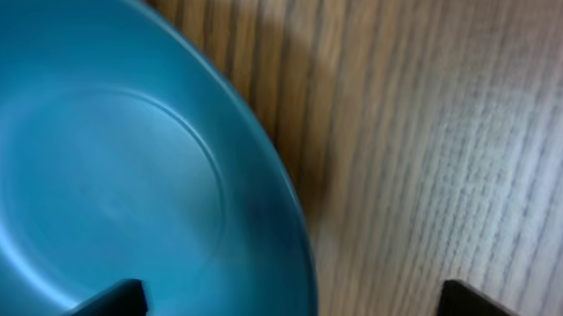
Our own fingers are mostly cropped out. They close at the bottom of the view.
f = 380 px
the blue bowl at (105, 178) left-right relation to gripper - left
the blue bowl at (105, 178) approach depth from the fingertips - 6.2 centimeters
